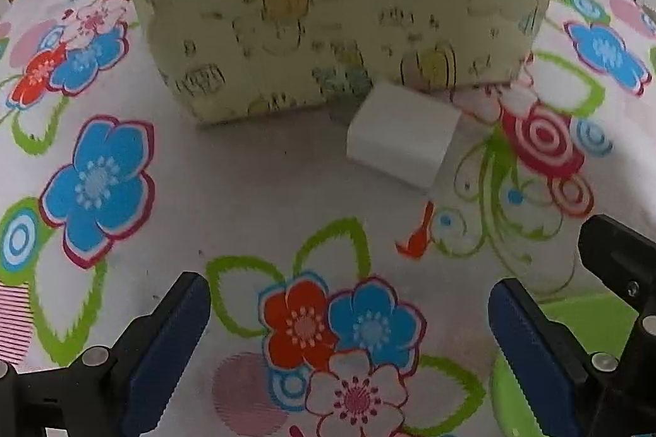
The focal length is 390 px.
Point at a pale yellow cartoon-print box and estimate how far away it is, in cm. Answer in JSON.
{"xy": [342, 7], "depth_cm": 15.0}
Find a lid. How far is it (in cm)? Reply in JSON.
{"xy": [512, 403], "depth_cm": 13.1}
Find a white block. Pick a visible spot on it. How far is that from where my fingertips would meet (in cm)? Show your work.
Where the fingertips would meet: pixel (345, 272), depth ≈ 13.1 cm
White block: pixel (401, 134), depth ≈ 17.6 cm
Ahead = object depth - fingertip depth = 17.6 - 13.1 = 4.5 cm
Right of the fingertips ≈ 2.5 cm
Down from the fingertips ≈ -5.2 cm
Straight-line distance = √(ahead² + right² + down²) = √(4.5² + 2.5² + (-5.2)²) = 7.3 cm
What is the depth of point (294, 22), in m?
0.153
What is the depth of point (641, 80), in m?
0.238
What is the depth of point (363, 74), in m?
0.191
